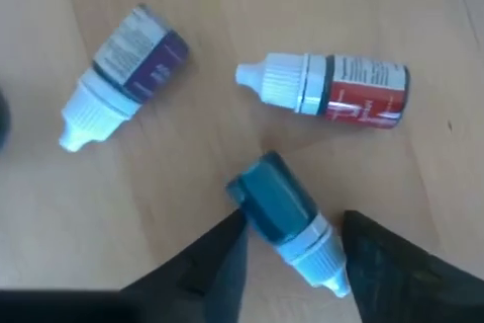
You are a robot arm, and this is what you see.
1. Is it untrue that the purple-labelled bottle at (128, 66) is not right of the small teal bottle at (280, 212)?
no
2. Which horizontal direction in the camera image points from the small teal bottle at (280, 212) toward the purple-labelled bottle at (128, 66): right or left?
left
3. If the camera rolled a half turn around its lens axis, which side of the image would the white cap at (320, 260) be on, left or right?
left
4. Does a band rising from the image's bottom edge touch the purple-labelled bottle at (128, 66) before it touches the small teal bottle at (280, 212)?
no
